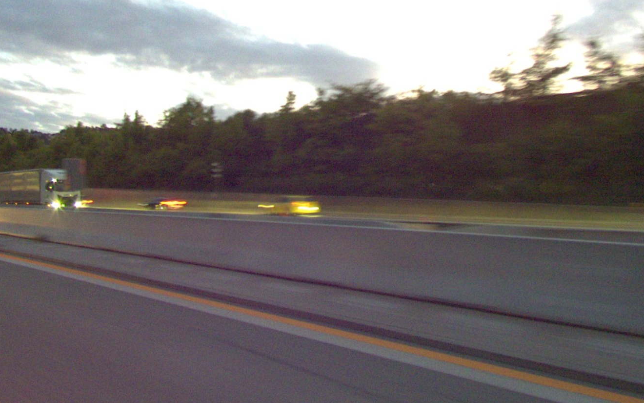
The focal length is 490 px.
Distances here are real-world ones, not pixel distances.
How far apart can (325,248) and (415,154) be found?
3457 centimetres

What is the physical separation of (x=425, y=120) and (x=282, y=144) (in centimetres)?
1511

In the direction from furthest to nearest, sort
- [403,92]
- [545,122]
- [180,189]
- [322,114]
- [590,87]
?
1. [180,189]
2. [322,114]
3. [403,92]
4. [545,122]
5. [590,87]

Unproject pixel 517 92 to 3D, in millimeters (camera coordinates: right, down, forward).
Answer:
(17819, -9742, 45572)

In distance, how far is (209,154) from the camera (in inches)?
2580

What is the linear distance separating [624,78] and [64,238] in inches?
1664

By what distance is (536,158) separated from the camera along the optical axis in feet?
114

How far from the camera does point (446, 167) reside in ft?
125

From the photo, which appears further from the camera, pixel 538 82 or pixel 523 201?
pixel 538 82

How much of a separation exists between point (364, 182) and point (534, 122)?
48.0 feet

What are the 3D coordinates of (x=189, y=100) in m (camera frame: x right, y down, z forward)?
(-19.51, -14.38, 69.81)

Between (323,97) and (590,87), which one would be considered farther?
(323,97)

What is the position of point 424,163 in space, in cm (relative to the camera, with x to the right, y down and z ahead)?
(804, -293, 3905)

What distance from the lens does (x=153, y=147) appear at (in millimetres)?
74897

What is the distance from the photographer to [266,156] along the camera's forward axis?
56.1m

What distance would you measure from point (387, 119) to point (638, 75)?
20088 mm

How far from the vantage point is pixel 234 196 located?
4774cm

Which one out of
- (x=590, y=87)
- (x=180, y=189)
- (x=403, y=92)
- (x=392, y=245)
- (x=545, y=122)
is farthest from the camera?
(x=180, y=189)

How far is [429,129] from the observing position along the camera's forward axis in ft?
138

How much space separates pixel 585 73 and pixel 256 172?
3123 centimetres

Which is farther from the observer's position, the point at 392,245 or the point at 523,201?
the point at 523,201

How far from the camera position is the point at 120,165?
230 ft

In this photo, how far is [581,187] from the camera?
105 feet
